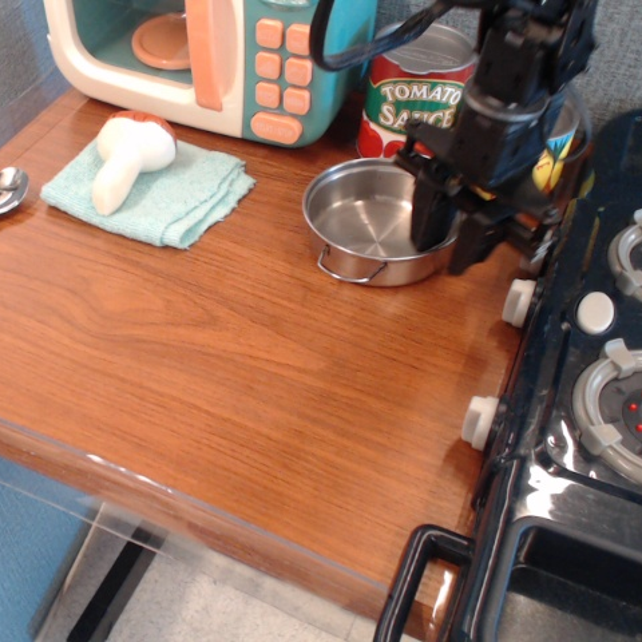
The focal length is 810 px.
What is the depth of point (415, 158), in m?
0.464
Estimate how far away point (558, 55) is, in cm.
36.1
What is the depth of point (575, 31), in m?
0.354
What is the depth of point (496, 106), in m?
0.393
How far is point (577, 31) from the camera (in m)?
0.355
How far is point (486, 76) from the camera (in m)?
0.390
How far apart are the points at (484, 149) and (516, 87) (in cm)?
3.8
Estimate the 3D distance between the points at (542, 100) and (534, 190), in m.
0.048
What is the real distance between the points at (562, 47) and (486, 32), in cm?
4.4
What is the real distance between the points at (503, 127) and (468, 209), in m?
0.062
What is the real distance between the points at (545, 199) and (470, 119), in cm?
5.8
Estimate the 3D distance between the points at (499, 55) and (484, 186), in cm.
7.1
